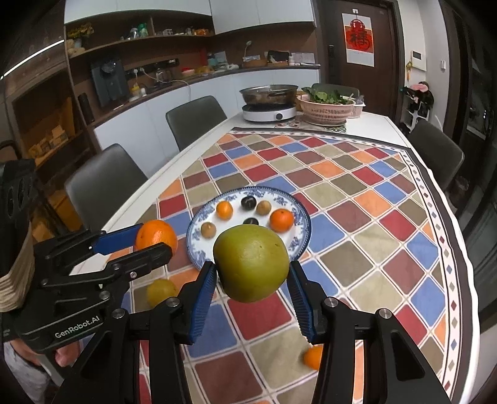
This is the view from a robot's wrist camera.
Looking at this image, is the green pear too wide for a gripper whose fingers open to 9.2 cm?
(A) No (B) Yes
(A)
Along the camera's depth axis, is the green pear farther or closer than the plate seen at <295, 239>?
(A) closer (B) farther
(A)
